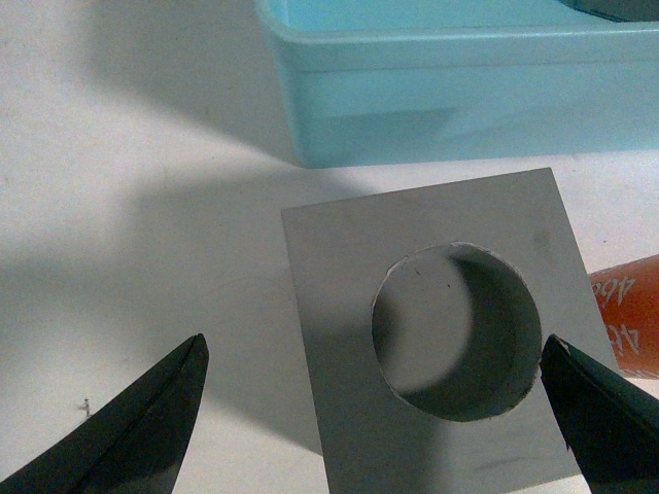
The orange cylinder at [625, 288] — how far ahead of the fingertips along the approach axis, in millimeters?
42 millimeters

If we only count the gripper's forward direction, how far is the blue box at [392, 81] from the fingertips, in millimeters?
68 millimeters

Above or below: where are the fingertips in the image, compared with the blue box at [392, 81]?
Below

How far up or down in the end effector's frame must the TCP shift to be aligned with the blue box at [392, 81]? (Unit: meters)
Up 0.051 meters

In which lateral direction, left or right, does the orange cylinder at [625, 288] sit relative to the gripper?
Right

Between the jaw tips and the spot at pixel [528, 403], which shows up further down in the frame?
The spot at pixel [528, 403]

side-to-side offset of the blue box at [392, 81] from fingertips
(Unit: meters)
Right 0.012 meters

